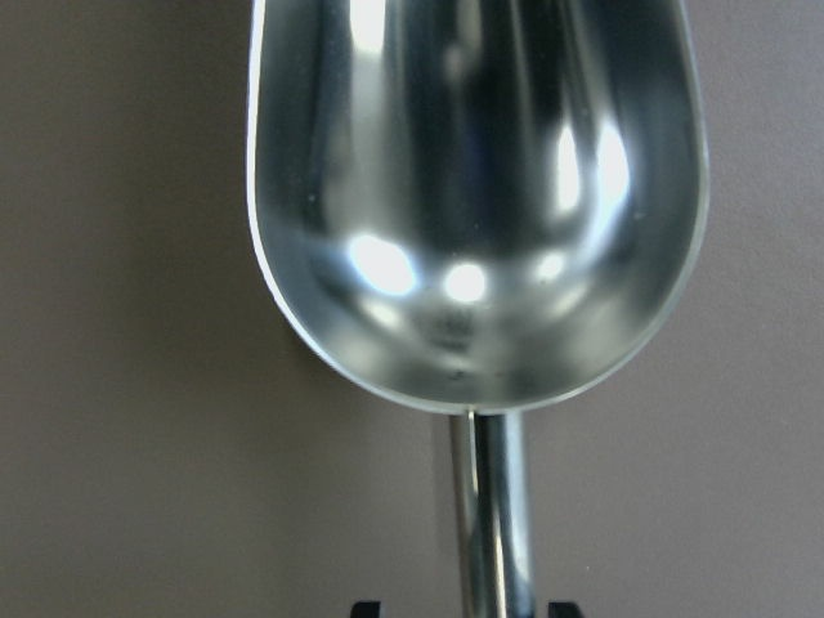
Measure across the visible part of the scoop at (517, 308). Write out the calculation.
Physical size ≈ 9.9 cm
Edges: (281, 308), (671, 308)
Apparent size = 671 - 281 = 390 px
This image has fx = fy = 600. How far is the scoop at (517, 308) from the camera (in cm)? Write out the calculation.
Distance = focal length * physical size / apparent size = 600 * 9.9 / 390 = 15.2 cm
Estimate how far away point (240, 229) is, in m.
0.165
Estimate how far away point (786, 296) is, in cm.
17.7
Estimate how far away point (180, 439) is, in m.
0.181
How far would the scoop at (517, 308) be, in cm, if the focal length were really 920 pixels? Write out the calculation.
Distance = focal length * physical size / apparent size = 920 * 9.9 / 390 = 23.4 cm
